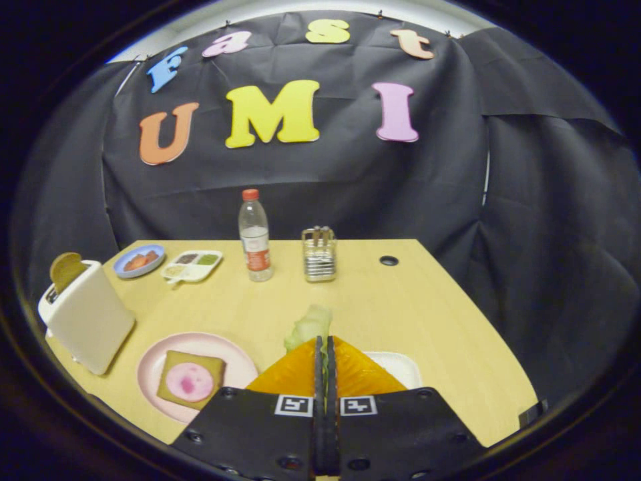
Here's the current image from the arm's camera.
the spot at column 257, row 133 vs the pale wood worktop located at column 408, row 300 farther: The spot at column 257, row 133.
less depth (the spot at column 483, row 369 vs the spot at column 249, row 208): The spot at column 483, row 369.
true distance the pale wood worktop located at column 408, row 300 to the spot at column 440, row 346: 5.6in.
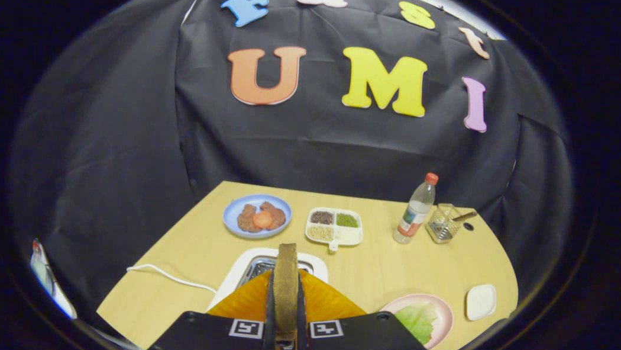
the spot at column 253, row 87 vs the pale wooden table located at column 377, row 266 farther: The spot at column 253, row 87.
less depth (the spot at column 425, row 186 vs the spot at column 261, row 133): The spot at column 425, row 186.
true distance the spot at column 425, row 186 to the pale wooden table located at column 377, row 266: 10.0in.
